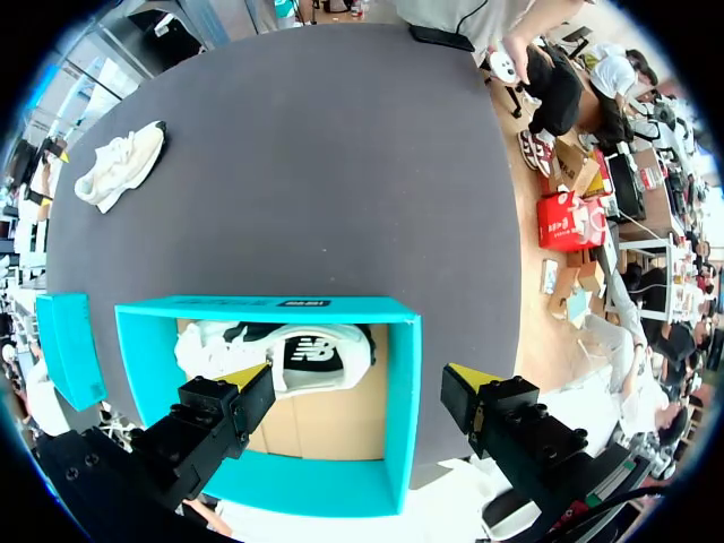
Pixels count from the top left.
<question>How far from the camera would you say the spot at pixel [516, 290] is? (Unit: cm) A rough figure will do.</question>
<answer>~35 cm</answer>
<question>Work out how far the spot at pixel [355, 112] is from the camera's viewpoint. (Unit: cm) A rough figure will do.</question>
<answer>~33 cm</answer>
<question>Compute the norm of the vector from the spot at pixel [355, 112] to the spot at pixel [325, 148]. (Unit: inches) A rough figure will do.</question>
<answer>~3 in</answer>
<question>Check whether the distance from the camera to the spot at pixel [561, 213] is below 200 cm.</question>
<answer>yes</answer>
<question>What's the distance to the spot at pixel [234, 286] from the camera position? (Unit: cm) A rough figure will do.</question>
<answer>~33 cm</answer>
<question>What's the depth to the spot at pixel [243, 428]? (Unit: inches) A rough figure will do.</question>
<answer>~3 in</answer>
